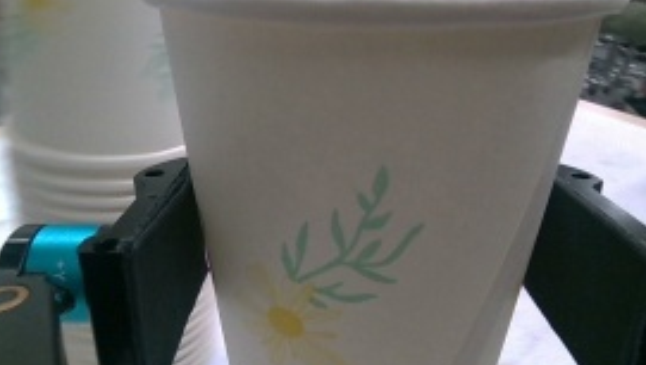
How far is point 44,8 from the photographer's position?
135 millimetres

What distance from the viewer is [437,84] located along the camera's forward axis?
60 mm

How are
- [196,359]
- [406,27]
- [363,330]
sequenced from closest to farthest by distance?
1. [406,27]
2. [363,330]
3. [196,359]

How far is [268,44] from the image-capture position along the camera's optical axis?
0.199 feet

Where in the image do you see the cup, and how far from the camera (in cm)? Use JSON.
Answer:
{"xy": [380, 225], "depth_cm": 6.9}

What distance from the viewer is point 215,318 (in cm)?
22.3

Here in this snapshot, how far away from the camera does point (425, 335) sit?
7.8 centimetres

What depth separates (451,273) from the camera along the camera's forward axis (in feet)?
0.24

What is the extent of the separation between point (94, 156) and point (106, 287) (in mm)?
90

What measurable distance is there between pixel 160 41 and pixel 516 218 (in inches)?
4.49

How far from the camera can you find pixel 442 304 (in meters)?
0.08

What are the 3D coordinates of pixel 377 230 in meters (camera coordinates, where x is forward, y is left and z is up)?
(0.069, -0.007, -0.006)

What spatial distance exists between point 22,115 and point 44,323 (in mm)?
110

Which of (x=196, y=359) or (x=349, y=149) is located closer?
(x=349, y=149)

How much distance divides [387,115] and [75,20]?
0.363ft

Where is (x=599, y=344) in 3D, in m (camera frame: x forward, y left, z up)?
(0.081, -0.044, -0.026)

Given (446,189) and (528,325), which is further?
(528,325)

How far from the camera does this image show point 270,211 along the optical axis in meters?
0.07
